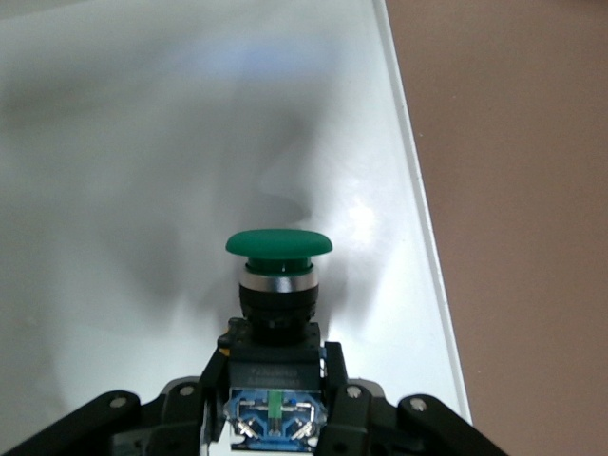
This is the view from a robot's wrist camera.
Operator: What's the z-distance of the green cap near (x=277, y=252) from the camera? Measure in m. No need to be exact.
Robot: 0.13 m
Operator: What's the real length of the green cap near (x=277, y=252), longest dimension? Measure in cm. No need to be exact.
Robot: 4 cm
